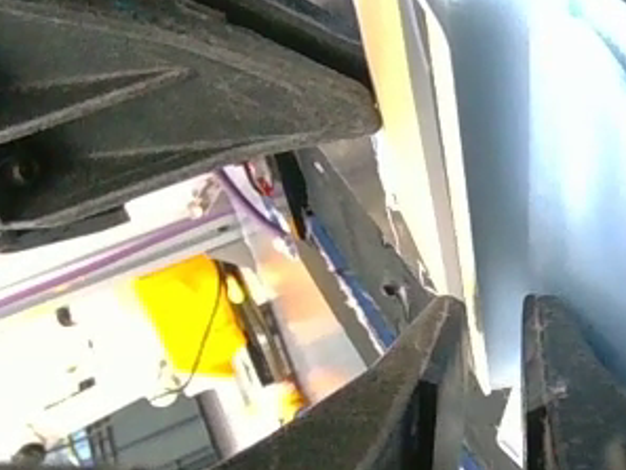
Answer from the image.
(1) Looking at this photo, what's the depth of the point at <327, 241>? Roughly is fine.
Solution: 15 in
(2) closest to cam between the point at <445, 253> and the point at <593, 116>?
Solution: The point at <593, 116>
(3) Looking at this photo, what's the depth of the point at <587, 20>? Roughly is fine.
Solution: 4 in
